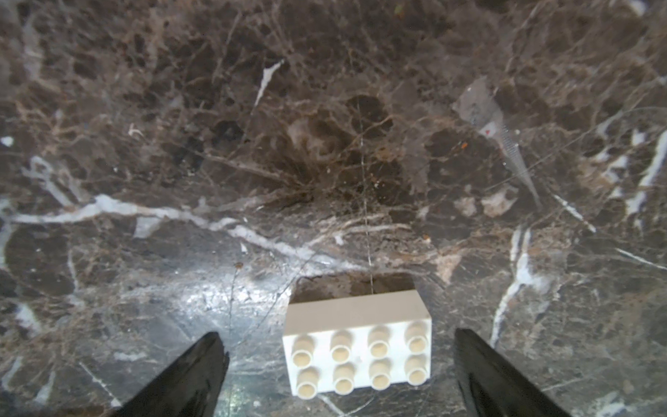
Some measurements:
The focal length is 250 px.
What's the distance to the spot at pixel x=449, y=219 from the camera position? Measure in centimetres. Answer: 11 centimeters
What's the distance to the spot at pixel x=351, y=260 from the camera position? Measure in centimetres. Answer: 12 centimeters
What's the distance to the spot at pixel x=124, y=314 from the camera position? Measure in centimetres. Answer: 12 centimeters
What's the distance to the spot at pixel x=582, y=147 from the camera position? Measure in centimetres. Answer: 11 centimeters
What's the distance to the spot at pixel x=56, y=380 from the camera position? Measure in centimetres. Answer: 13 centimeters
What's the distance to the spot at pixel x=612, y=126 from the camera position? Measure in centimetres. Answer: 10 centimeters
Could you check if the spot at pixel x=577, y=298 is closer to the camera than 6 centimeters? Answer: no
